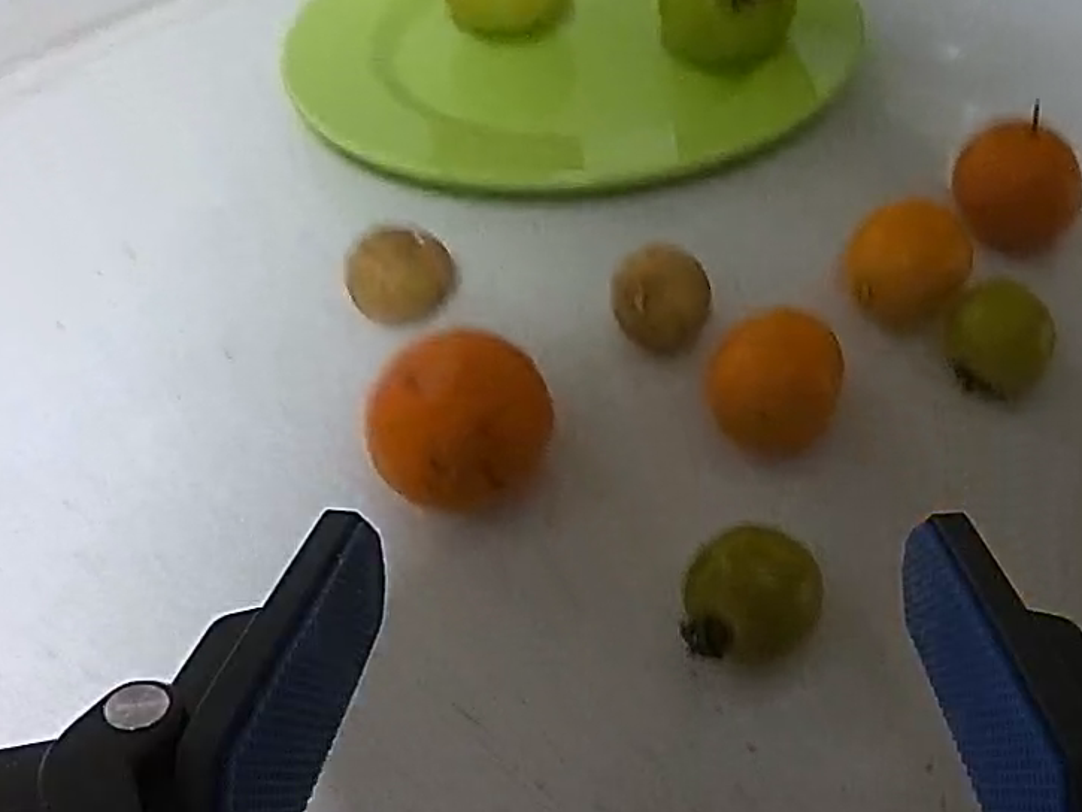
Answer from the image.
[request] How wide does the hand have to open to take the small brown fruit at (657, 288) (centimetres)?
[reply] 2.6
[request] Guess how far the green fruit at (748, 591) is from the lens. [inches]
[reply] 6.7
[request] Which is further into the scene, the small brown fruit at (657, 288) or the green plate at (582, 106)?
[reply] green plate
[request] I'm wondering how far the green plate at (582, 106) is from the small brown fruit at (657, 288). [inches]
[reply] 4.3
